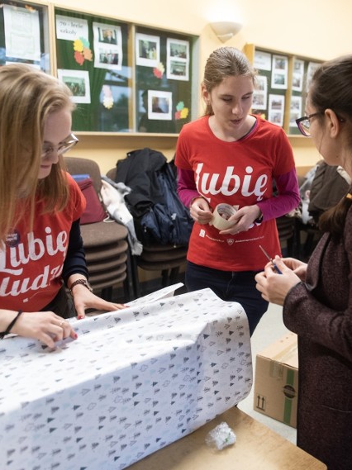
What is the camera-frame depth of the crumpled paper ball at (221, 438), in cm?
93.9
